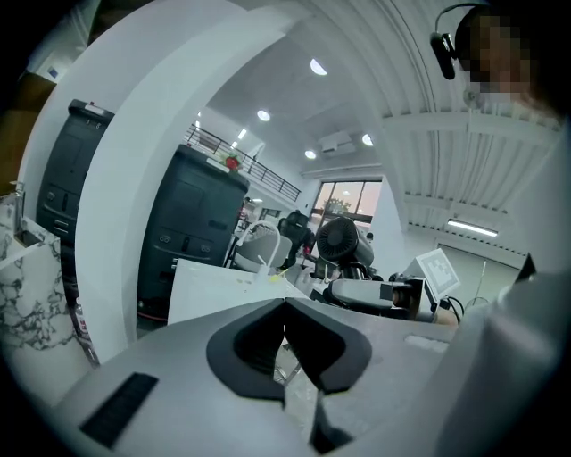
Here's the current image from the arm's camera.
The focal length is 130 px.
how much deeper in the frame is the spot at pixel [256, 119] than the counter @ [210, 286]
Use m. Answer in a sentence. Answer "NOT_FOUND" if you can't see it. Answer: The offset in depth of the spot at pixel [256, 119] relative to the counter @ [210, 286] is 4.11 metres.
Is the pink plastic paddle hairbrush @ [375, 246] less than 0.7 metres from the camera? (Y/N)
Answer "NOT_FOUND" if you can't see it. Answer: NOT_FOUND
